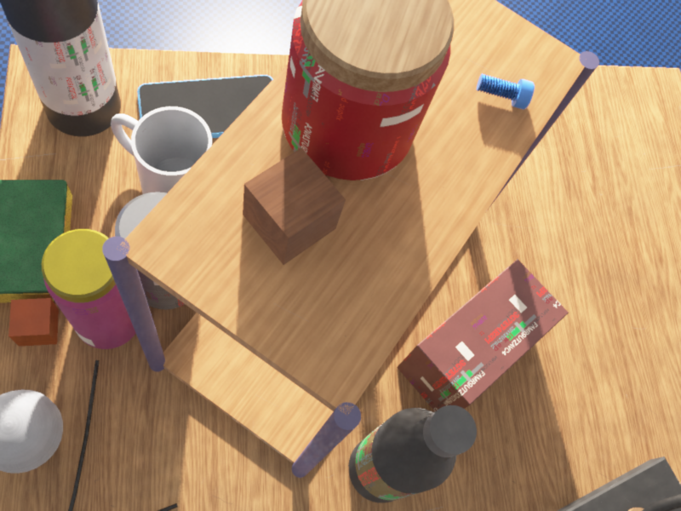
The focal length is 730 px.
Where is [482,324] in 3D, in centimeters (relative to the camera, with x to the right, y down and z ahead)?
(12.5, 6.0, 64.3)

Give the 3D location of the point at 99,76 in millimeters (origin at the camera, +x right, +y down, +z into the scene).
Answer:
(-224, -167, 678)

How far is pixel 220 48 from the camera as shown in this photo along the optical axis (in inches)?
61.03

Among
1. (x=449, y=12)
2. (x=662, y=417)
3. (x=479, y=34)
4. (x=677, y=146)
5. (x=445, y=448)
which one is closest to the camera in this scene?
(x=449, y=12)

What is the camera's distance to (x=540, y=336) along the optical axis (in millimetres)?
646

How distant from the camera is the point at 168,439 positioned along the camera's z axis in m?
0.65

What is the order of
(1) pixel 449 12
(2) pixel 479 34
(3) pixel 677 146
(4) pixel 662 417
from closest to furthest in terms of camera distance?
1. (1) pixel 449 12
2. (2) pixel 479 34
3. (4) pixel 662 417
4. (3) pixel 677 146

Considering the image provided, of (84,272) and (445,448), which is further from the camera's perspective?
(84,272)

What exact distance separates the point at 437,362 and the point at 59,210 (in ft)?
1.23

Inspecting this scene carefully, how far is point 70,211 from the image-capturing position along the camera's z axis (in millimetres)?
706

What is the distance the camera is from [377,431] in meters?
0.56

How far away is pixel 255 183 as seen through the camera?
0.40m

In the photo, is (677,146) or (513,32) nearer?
(513,32)

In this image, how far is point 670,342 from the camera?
2.475 feet

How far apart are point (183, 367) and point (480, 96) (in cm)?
35.8

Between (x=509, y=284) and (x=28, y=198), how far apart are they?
0.45 meters

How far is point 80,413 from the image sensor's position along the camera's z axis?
0.65 metres

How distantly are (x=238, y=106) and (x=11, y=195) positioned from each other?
244mm

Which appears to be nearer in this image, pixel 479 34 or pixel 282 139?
pixel 282 139

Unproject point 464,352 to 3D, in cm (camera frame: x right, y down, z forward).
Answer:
(10.7, 8.4, 63.0)

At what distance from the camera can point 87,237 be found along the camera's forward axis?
1.816ft

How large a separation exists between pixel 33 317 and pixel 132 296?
0.21 m

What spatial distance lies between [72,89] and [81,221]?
0.13 m
